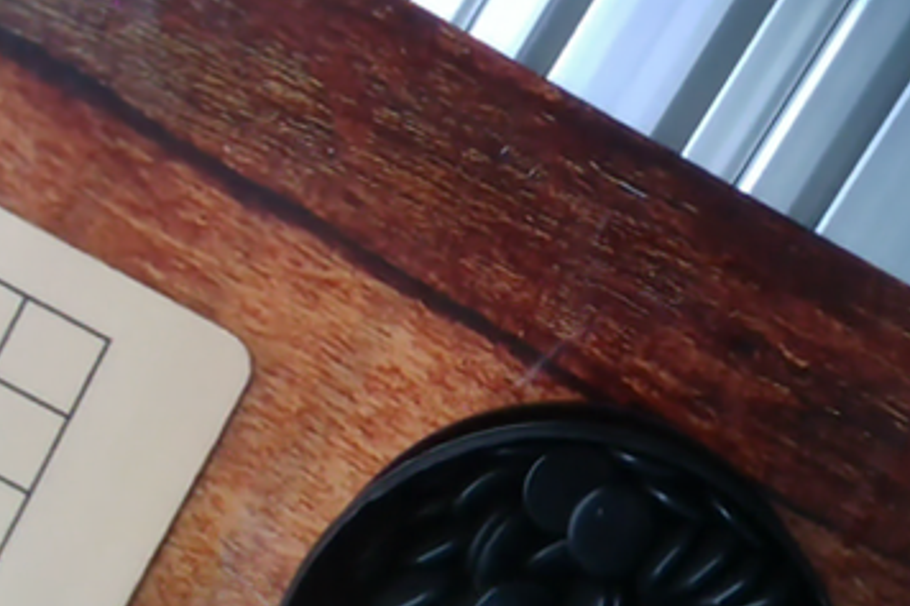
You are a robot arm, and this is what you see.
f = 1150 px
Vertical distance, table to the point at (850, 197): 0.00 metres.
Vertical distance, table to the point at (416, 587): 0.04 metres.
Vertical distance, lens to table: 0.30 metres.
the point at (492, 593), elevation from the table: 0.04 metres.
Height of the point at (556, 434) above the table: 0.05 metres.
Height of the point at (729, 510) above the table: 0.05 metres.
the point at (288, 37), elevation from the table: 0.00 metres.
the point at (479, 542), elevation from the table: 0.05 metres.
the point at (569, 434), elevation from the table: 0.05 metres.
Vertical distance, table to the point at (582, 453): 0.05 metres.
